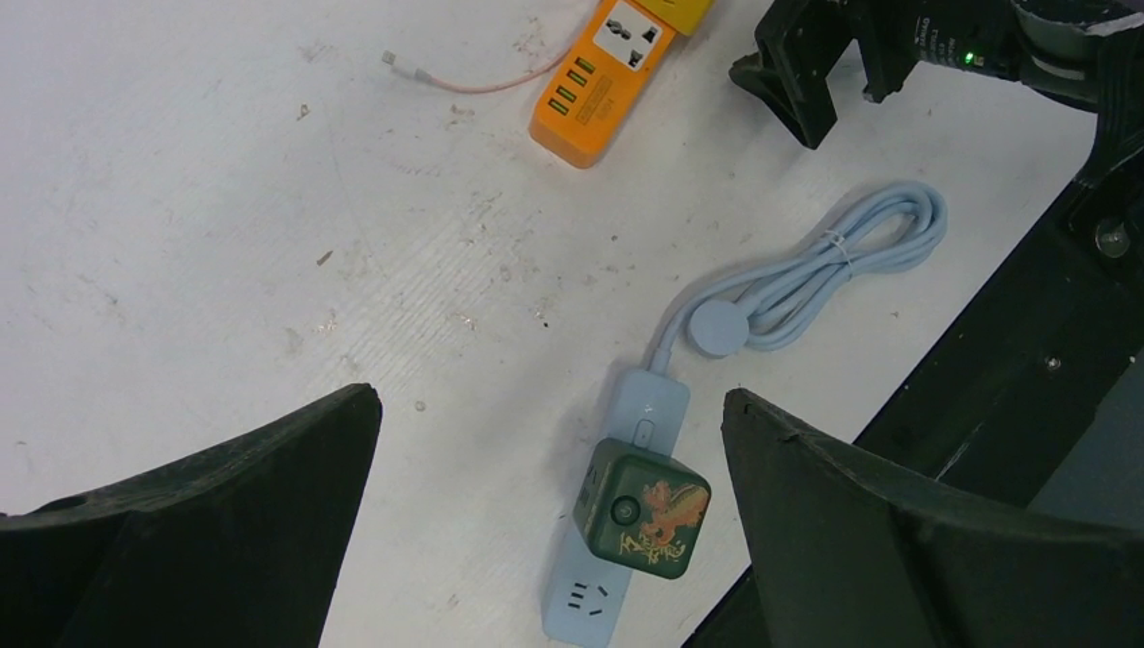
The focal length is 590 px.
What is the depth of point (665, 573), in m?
0.304
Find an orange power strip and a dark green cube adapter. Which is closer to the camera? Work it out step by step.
Orange power strip: at (606, 70), depth ≈ 35.8 cm
Dark green cube adapter: at (641, 502), depth ≈ 30.2 cm
Compare the depths: 30.2 < 35.8
Answer: dark green cube adapter
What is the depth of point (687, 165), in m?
0.397
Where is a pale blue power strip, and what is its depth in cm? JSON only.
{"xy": [784, 289], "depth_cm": 38.4}
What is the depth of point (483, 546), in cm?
37.5
